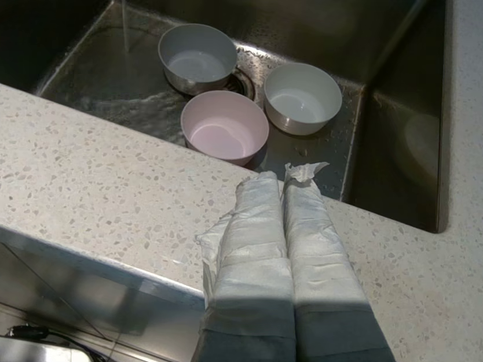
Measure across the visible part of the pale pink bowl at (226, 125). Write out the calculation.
Actual span ≈ 12.7 cm
Endpoints: (182, 111), (266, 139)
Span in pixels = √((266 - 182)² + (139 - 111)²) = 89 px
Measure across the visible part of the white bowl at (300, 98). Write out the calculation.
Actual span ≈ 12.0 cm
Endpoints: (272, 71), (325, 123)
Span in pixels = √((325 - 272)² + (123 - 71)²) = 74 px
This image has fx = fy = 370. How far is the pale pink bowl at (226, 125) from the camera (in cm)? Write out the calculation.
Depth = focal length · actual span / span in pixels = 370 · 12.7 / 89 = 52.8 cm
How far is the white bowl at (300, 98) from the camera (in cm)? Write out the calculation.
Depth = focal length · actual span / span in pixels = 370 · 12.0 / 74 = 60.0 cm
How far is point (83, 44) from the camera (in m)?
0.600
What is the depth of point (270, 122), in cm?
58.4
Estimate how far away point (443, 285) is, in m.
0.251
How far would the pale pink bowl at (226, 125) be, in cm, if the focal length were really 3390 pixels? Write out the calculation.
Depth = focal length · actual span / span in pixels = 3390 · 12.7 / 89 = 483.7 cm
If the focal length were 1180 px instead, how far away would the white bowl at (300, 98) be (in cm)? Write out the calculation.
Depth = focal length · actual span / span in pixels = 1180 · 12.0 / 74 = 191.4 cm
